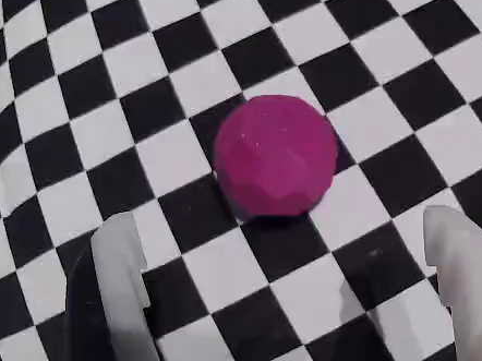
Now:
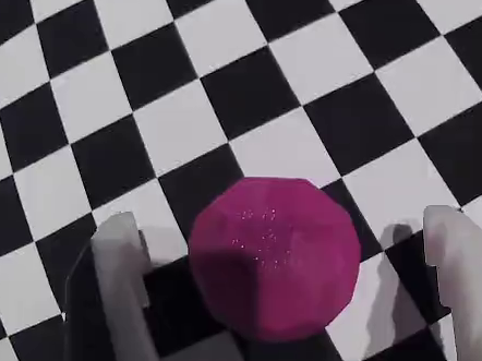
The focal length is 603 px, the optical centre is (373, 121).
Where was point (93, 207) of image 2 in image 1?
[136, 142]
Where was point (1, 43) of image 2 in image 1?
[59, 27]
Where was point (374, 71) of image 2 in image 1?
[350, 41]
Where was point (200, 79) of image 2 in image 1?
[221, 50]
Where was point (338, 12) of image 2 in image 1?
[323, 2]
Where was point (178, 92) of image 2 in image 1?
[204, 59]
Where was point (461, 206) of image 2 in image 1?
[414, 132]
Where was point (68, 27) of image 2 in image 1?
[116, 15]
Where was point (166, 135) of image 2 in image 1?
[195, 89]
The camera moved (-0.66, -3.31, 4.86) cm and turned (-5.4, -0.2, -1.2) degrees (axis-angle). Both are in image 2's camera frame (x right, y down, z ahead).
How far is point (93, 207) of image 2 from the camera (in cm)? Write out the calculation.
Same point in image 1: (136, 142)
Lens distortion: too large to triangulate
Estimated depth: about 13.3 cm
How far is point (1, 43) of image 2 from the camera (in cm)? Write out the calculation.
Same point in image 1: (59, 27)
Lens distortion: too large to triangulate
Estimated depth: about 14.5 cm
